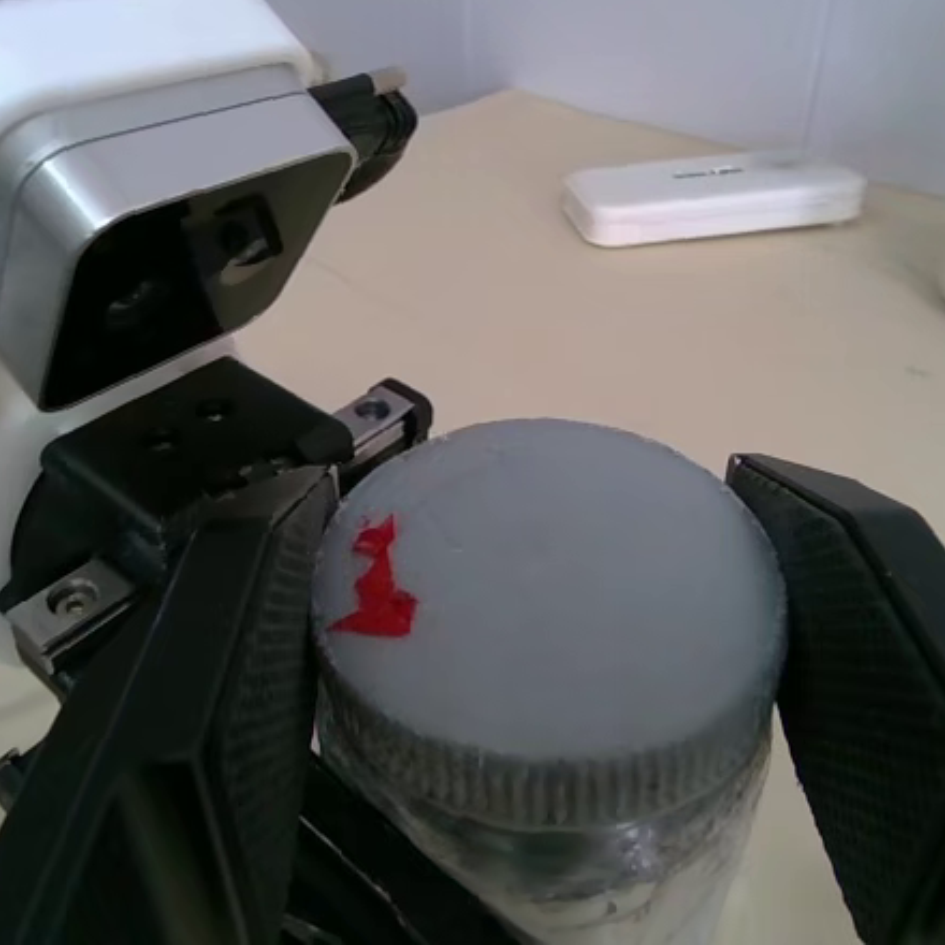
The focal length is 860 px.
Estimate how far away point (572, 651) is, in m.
0.08
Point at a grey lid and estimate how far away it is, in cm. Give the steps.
Position in the image: (546, 595)
Edge pixels: (314, 623), (782, 623)
Size in pixels = 782 - 314 = 468 px
True size: about 4.5 cm
Depth = focal length * true size / size in pixels = 860 * 4.5 / 468 = 8.3 cm
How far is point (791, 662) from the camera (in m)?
0.08
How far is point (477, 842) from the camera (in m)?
0.08
